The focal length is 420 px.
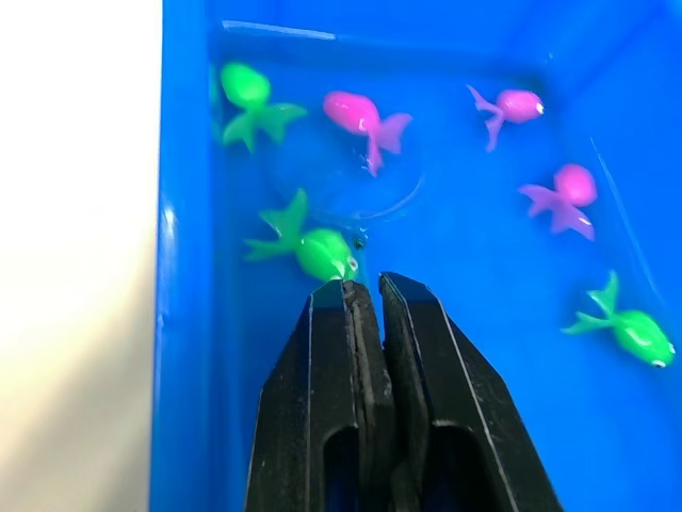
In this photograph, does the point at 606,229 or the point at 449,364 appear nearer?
the point at 449,364

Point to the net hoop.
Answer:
[347, 176]

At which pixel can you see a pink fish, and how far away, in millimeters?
[360, 113], 165 millimeters

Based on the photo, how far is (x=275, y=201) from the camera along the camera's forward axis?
0.153m

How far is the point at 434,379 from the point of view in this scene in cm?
6.2

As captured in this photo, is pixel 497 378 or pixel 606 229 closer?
pixel 497 378

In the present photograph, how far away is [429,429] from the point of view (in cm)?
5.7

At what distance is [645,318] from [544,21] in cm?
14.1

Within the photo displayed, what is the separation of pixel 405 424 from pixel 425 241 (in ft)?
0.358

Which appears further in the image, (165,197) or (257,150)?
(257,150)

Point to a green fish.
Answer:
(319, 251)

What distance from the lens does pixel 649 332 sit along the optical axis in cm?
16.8

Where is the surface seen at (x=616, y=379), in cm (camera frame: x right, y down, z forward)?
(10.9, 5.0, 16.4)

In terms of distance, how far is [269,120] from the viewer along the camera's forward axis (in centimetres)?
15.8

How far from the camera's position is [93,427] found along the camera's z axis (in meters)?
0.125

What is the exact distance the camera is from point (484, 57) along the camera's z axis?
0.196 metres

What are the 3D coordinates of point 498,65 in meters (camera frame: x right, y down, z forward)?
(0.076, -0.090, 0.200)

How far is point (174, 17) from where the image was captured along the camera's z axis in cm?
10.1

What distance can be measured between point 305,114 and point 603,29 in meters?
0.141
